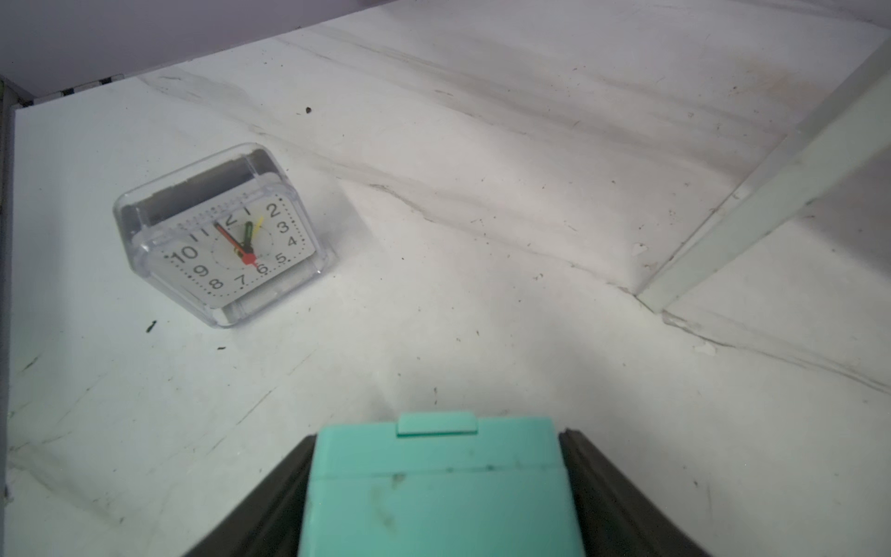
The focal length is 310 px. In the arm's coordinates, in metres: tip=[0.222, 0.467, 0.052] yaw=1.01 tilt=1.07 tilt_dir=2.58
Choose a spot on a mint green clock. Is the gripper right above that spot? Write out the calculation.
Mint green clock: at (437, 497)
Where the gripper would land: (442, 450)
Offset right in the picture ≈ -0.001 m
Offset up in the picture ≈ -0.011 m
Picture right, in the arm's axes = (cos(yaw), sin(yaw)) = (cos(1.01), sin(1.01)) = (0.532, 0.847)
Picture up, in the arm's axes = (-sin(yaw), cos(yaw)) = (-0.847, 0.532)
Move = offset right × picture right + offset up × picture up = -0.001 × (0.532, 0.847) + (-0.011) × (-0.847, 0.532) = (0.009, -0.007) m
New position = tip + move = (0.222, 0.467) + (0.009, -0.007) = (0.231, 0.460) m
Distance to move = √(0.009² + (-0.007)²) = 0.011 m
Lined up (within 0.02 m)? 0.011 < 0.02, so yes
